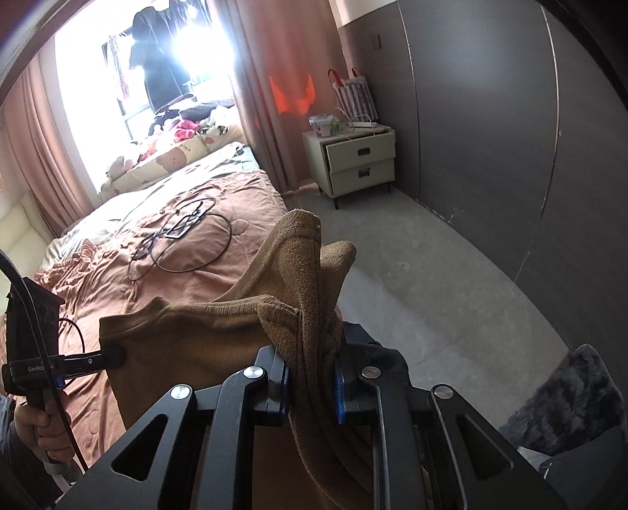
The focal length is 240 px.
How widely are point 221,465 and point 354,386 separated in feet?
0.158

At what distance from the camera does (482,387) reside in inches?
23.48

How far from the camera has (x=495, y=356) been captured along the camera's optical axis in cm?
65.5

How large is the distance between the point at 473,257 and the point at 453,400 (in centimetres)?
119.6

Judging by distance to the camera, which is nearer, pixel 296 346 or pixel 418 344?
pixel 296 346

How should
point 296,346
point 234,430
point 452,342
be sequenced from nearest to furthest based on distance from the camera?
point 234,430, point 296,346, point 452,342

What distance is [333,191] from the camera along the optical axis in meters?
1.447

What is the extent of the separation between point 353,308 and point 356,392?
0.895 meters

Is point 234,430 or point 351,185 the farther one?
point 351,185

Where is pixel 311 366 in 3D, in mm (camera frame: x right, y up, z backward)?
(0, -34, -85)

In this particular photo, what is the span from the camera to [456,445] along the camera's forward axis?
45mm

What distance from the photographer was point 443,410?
5.8 centimetres

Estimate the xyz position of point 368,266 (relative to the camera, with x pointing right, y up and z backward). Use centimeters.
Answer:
(25.4, 1.3, -109.4)

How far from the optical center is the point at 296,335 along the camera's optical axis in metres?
0.091

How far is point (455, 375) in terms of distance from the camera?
0.660 metres

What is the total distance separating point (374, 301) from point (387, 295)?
61 millimetres

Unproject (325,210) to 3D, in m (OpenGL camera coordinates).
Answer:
(0.086, 0.365, -1.520)

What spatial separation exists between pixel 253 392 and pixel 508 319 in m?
1.036

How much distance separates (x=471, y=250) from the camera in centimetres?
103.8

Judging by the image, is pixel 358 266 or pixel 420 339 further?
pixel 358 266

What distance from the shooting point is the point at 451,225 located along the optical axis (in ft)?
3.868

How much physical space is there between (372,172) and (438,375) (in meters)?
1.214

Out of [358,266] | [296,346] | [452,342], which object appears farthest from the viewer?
[358,266]
